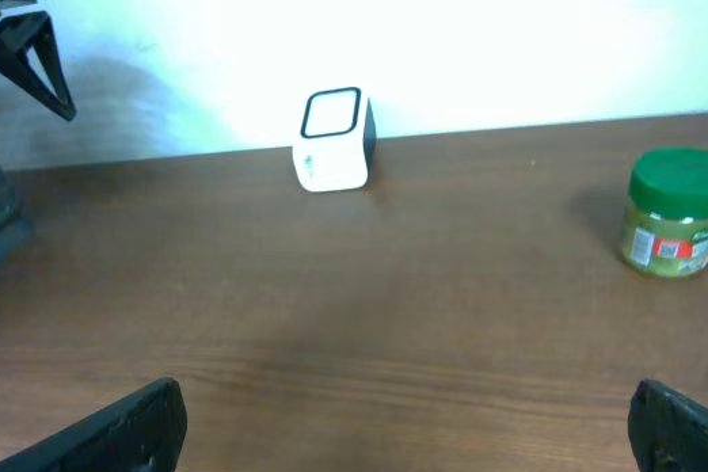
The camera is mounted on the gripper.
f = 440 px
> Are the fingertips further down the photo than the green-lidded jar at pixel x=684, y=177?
Yes.
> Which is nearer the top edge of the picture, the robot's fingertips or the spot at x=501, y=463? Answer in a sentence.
The robot's fingertips are nearer the top of the picture than the spot at x=501, y=463.
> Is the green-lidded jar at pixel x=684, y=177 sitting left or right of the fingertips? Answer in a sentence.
In the photo, the green-lidded jar at pixel x=684, y=177 is found to the right of the gripper.
